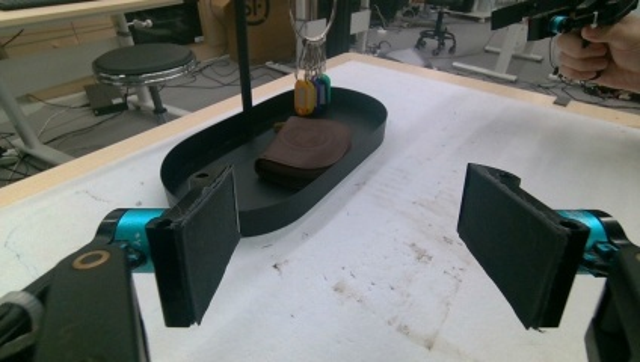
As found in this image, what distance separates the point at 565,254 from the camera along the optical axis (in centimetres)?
6.6

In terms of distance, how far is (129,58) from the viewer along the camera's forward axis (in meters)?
1.069

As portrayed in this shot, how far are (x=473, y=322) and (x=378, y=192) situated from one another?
146 millimetres

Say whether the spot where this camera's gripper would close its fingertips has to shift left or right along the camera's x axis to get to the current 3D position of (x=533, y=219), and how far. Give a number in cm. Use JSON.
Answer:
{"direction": "right", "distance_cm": 3.8}

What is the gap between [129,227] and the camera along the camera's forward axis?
7.8 centimetres

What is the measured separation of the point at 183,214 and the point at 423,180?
12.15 inches

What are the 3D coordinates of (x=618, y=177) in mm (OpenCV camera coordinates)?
(332, -4, 363)

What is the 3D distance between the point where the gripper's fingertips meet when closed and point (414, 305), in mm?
152

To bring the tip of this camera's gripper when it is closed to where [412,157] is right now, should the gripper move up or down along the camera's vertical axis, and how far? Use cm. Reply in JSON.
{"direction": "up", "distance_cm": 3.5}

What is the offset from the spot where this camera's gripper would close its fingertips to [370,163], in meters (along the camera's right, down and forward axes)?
(0.047, -0.027, 0.259)

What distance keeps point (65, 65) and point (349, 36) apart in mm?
1352

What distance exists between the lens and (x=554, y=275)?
0.222 ft

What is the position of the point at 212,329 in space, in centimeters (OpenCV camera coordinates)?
(-7.1, 9.7, 21.3)

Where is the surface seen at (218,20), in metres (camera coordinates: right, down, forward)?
(-0.788, -1.242, 2.514)

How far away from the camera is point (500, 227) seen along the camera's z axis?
0.085m

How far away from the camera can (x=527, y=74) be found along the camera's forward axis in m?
2.436

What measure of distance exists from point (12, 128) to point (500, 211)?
2223 mm

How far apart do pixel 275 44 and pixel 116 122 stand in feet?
4.411

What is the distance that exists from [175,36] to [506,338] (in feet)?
8.923

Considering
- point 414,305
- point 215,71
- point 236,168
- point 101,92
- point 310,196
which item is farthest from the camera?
point 215,71

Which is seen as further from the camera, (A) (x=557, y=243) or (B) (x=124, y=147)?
(B) (x=124, y=147)

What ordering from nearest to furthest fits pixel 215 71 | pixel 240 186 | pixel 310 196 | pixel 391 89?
1. pixel 310 196
2. pixel 240 186
3. pixel 391 89
4. pixel 215 71

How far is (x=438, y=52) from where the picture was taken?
2.740m

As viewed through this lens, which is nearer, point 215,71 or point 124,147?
point 124,147

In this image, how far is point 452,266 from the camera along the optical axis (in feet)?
0.845

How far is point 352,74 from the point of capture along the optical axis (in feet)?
1.995

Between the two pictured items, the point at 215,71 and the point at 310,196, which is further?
the point at 215,71
